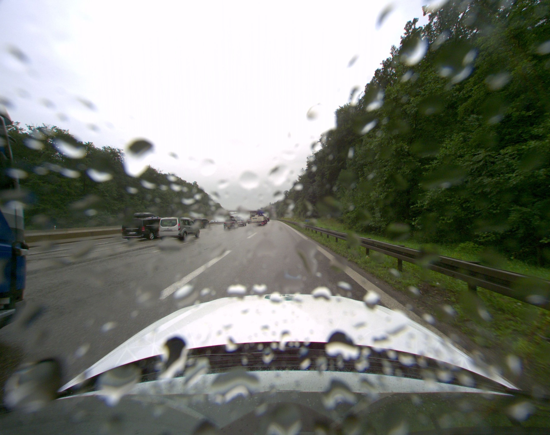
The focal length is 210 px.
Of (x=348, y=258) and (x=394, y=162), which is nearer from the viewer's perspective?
(x=348, y=258)

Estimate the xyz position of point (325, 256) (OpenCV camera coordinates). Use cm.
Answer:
(174, 150, 769)

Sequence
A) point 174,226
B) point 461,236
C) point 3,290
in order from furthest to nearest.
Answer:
point 174,226 > point 461,236 > point 3,290

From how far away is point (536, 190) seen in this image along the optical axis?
673cm

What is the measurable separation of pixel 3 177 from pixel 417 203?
44.7 ft

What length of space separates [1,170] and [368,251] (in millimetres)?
8330

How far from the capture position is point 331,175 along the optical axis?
49.1m

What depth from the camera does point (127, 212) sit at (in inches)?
2780

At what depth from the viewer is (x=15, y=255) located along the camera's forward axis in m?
2.67

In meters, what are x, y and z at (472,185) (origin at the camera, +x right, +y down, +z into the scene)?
(7.83, -1.24, 8.33)

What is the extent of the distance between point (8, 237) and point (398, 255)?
21.9ft

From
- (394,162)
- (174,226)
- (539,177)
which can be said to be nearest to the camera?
(539,177)

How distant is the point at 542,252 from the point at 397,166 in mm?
7289

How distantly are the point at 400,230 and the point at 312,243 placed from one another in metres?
7.61

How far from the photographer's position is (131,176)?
78.4m

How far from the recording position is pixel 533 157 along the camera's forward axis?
742cm

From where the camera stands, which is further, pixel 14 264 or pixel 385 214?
pixel 385 214

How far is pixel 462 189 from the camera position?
9875mm

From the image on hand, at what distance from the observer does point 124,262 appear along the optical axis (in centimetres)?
778

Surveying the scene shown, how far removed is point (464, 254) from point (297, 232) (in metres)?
14.0

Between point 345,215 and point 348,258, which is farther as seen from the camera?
point 345,215

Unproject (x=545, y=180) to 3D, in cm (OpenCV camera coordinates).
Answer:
(824, -110, 637)

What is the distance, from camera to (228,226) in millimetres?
32694
